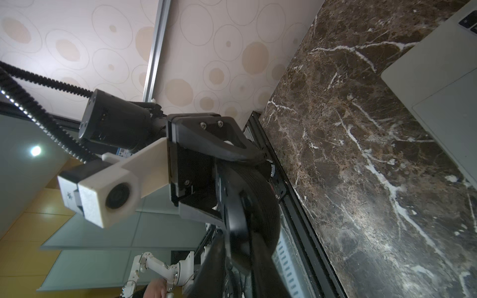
Which way is the silver laptop from the fingertips, left or right, and how far? (Unit: centimeters) Return JSON. Positive means left. Answer: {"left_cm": -27.7}
fingertips to the silver laptop, forward component along the gripper's pointing direction only? (Unit: centimeters) Return JSON. Answer: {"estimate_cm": 19.6}
How should the TCP move vertically in its camera image, up or down, to point straight at the silver laptop? Return JSON. Answer: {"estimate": "up"}
